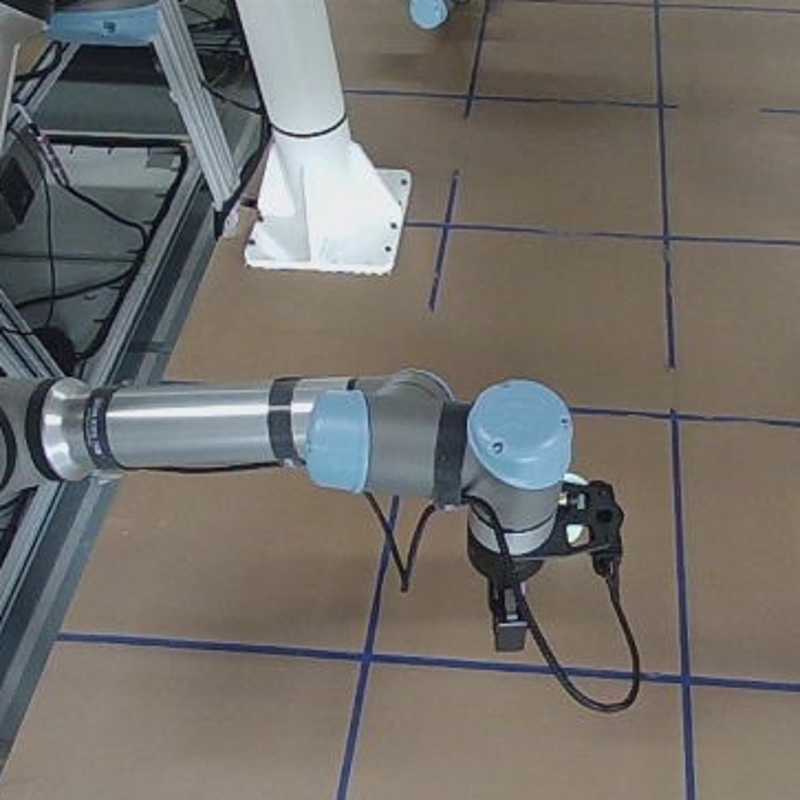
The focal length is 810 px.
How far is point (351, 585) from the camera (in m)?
1.081
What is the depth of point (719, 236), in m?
1.475
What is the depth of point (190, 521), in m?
1.133
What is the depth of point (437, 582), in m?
1.081
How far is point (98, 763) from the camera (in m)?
0.953
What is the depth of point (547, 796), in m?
0.932
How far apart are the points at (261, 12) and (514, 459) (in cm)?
87.5
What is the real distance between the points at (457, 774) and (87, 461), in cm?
53.3
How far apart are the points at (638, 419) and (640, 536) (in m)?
0.198
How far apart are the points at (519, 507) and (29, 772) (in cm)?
74.3
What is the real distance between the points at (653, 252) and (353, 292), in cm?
53.1
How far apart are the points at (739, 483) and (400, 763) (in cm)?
59.6
